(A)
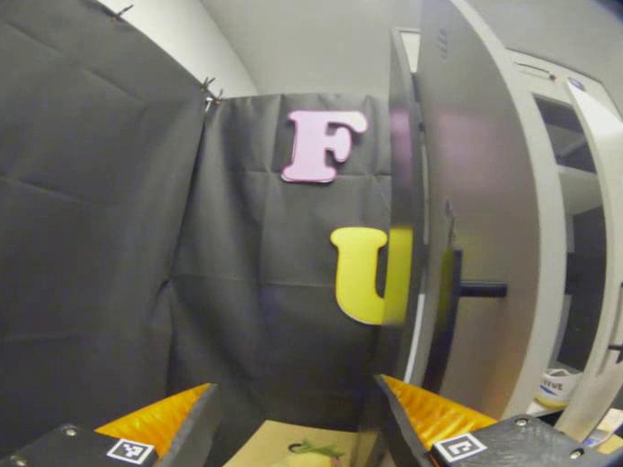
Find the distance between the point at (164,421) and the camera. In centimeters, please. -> 8.6cm.
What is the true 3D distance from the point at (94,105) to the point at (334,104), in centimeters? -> Straight line: 84.8cm.
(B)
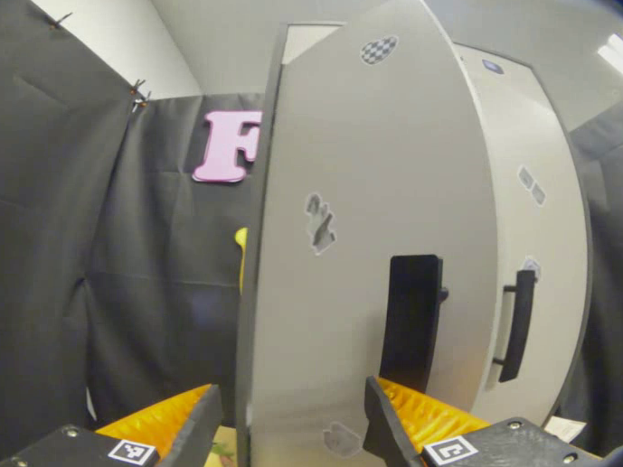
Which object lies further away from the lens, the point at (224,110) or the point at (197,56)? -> That's the point at (197,56).
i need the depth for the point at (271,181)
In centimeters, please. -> Approximately 34.5cm.
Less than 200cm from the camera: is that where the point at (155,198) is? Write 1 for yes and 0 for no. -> 1
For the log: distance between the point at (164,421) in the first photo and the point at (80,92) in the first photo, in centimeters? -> Looks like 82.6cm.
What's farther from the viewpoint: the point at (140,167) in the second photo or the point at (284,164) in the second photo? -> The farther one is the point at (140,167) in the second photo.
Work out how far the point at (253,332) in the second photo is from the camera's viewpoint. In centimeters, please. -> 31.3cm or so.
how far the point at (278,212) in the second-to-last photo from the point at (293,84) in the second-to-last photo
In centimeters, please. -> Somewhere around 243.0cm.
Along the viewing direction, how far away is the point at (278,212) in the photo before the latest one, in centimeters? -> 93.3cm.
